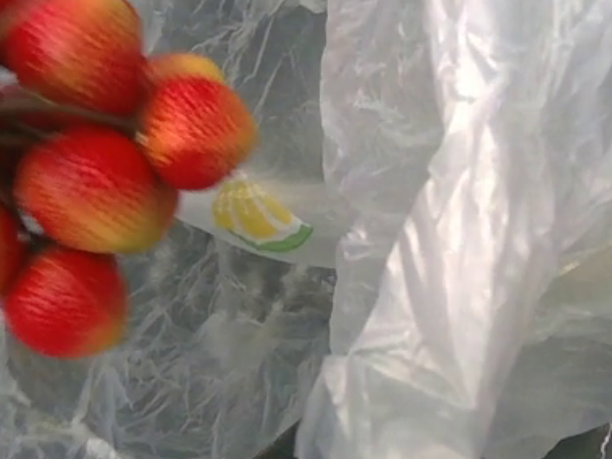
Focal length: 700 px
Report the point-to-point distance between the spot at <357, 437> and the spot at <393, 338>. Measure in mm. 13 mm
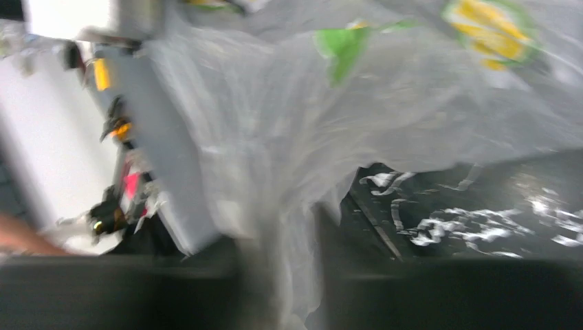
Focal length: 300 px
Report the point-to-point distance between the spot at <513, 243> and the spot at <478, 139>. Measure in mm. 104 mm
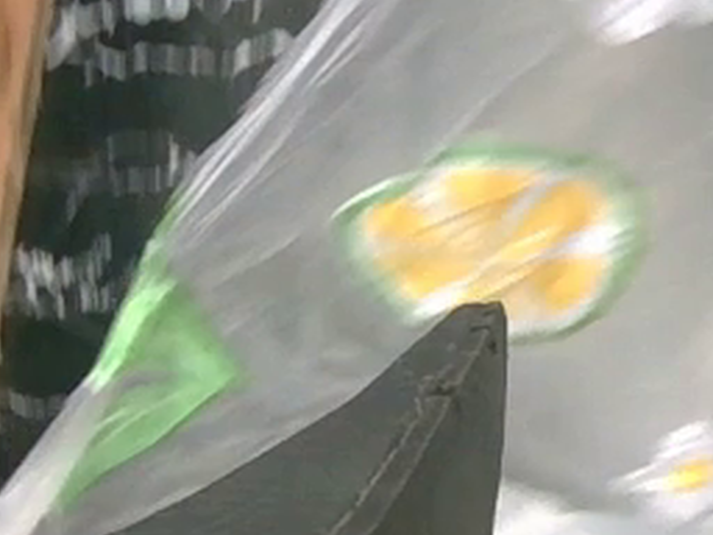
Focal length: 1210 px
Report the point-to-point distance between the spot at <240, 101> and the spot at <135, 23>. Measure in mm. 59 mm
